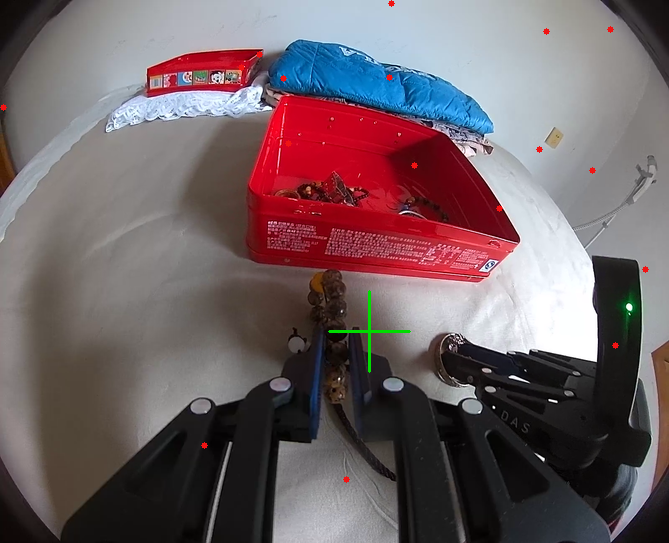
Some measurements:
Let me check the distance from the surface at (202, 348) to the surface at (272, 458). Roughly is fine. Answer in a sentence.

The distance from the surface at (202, 348) to the surface at (272, 458) is 12 cm.

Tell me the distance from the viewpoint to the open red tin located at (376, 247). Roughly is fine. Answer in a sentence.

The distance between the lens and the open red tin located at (376, 247) is 19 cm.

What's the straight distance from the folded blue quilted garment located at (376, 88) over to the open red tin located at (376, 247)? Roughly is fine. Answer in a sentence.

In the real scene, the folded blue quilted garment located at (376, 88) and the open red tin located at (376, 247) are separated by 36 cm, point to point.

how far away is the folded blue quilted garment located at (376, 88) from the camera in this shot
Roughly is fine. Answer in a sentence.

Relative to the camera, the folded blue quilted garment located at (376, 88) sits at a depth of 37 cm.

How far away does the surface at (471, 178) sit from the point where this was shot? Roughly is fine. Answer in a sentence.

The distance from the camera to the surface at (471, 178) is 27 cm.

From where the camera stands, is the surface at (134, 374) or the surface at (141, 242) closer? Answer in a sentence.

From the camera's viewpoint, the closer of the surface at (134, 374) and the surface at (141, 242) is the surface at (134, 374).

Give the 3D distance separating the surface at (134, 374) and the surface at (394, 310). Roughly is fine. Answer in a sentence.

Between the surface at (134, 374) and the surface at (394, 310), the distance is 20 cm.

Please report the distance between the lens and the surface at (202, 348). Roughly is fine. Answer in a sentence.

The distance between the lens and the surface at (202, 348) is 15 cm.

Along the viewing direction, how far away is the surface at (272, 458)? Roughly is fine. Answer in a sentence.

In camera coordinates, the surface at (272, 458) has a depth of 5 cm.

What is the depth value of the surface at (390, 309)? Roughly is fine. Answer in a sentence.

The distance from the camera to the surface at (390, 309) is 20 cm.

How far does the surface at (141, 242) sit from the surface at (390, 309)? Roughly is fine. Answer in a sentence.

The direct distance between the surface at (390, 309) and the surface at (141, 242) works out to 22 cm.

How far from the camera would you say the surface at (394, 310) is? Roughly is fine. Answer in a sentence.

Relative to the camera, the surface at (394, 310) sits at a depth of 20 cm.

